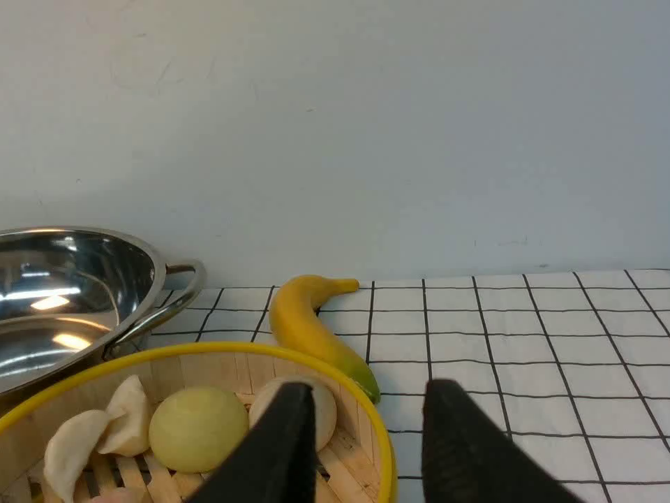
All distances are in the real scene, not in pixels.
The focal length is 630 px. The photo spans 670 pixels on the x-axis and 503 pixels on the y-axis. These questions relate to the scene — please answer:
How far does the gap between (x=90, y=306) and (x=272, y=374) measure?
0.833ft

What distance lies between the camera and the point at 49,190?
1.929ft

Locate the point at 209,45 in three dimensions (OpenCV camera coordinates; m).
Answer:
(-0.104, -0.171, 0.532)

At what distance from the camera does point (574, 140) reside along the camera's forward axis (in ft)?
1.824

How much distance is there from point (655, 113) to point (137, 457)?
1.606ft

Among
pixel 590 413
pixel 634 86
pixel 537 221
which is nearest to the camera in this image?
pixel 590 413

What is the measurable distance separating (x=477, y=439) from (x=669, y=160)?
55.6cm

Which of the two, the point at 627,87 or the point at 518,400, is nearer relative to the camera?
the point at 518,400

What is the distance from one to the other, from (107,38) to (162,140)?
9.2 centimetres

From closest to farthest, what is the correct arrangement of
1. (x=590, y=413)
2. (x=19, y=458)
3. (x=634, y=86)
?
(x=19, y=458) → (x=590, y=413) → (x=634, y=86)

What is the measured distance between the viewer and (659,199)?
577mm

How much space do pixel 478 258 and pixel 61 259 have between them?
38.9cm

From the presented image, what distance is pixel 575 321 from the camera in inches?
20.72

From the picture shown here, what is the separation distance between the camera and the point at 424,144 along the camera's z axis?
1.841 feet

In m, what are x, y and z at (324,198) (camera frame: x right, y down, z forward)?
(-0.010, -0.049, 0.585)

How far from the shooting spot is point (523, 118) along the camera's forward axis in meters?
0.549

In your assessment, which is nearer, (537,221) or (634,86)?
(634,86)

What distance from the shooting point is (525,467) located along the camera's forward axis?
0.084 m

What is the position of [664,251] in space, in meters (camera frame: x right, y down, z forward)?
(0.314, 0.000, 0.600)

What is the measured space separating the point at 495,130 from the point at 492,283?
0.142m

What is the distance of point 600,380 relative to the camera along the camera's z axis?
452mm

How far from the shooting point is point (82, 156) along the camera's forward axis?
574 millimetres
